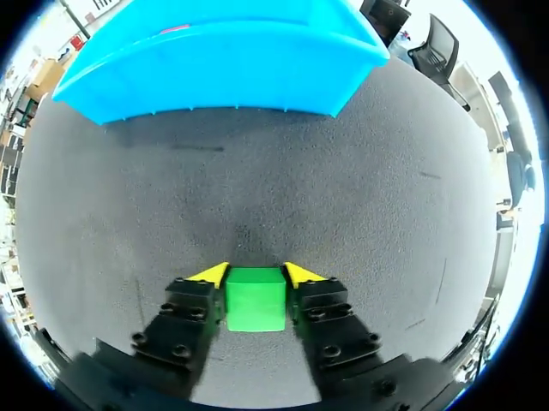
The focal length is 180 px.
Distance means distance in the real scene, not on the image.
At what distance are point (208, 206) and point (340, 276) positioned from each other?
9.4 cm

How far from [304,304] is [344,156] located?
0.308 ft

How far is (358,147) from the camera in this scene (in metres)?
0.11

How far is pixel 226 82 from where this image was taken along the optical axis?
3.49 inches

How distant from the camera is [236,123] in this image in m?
0.11

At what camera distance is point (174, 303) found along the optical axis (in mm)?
59

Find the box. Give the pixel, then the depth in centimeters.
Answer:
[214,77], 8.3 centimeters

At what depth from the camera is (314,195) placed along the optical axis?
107 millimetres

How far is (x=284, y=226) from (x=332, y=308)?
0.179 ft

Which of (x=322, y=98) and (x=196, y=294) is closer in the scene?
(x=196, y=294)

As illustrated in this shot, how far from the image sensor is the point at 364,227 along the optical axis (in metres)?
0.11

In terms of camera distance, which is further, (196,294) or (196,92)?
(196,92)

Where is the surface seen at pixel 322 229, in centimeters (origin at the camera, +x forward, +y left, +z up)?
(10.5, -3.5, -1.8)

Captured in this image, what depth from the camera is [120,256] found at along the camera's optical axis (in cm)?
9.7

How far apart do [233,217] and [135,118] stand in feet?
0.38

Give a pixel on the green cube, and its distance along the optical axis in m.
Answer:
(256, 299), 0.081 m

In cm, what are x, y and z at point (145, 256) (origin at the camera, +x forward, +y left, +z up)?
(9.8, 7.9, -3.8)

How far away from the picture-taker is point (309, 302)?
6.6 centimetres
